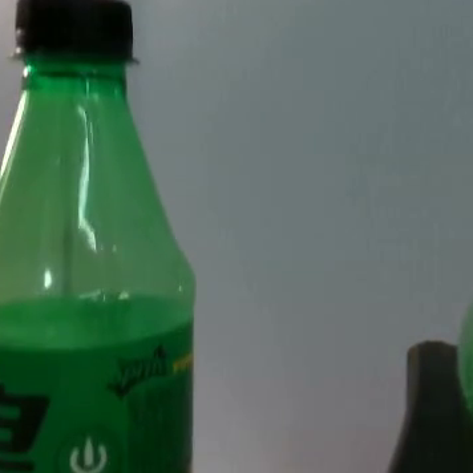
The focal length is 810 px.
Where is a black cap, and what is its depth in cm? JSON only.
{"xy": [60, 24], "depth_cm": 20.1}
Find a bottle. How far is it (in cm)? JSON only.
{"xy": [72, 296], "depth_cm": 19.4}
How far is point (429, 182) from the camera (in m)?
0.352
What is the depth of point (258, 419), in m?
0.421
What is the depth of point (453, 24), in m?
0.341
